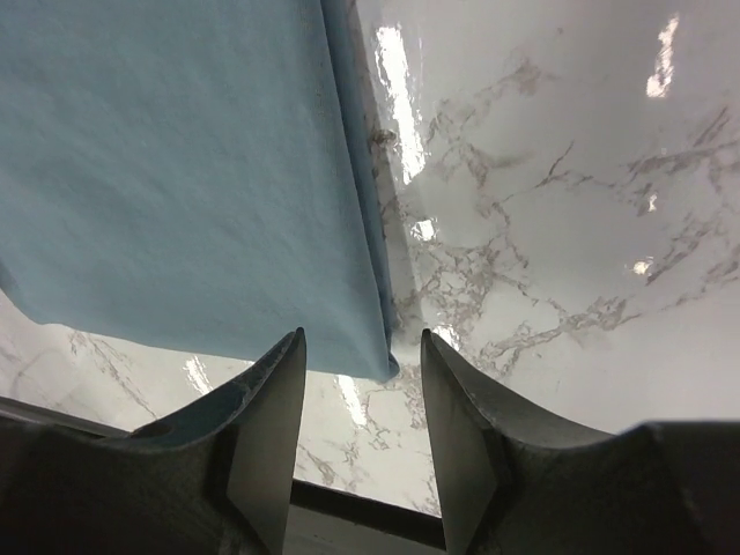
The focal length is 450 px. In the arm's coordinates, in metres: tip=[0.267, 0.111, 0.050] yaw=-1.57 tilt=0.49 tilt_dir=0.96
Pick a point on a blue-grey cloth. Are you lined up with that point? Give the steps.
Blue-grey cloth: pixel (189, 201)
Where the gripper would land: (404, 277)
Gap right in the image ≈ -0.090 m
Gap up in the image ≈ 0.023 m
Image right, in the arm's axes = (cos(yaw), sin(yaw)) = (cos(-1.57), sin(-1.57)) = (0.001, -1.000)
Image up, in the arm's axes = (-sin(yaw), cos(yaw)) = (1.000, 0.001)
Move = gap right × image right + gap up × image up = -0.090 × (0.001, -1.000) + 0.023 × (1.000, 0.001) = (0.023, 0.090) m
Target = tip + move = (0.267, 0.111) + (0.023, 0.090) = (0.290, 0.201) m
Length of the move = √(0.023² + 0.090²) = 0.093 m
Lined up (within 0.02 m)? 0.093 ≥ 0.02, so no
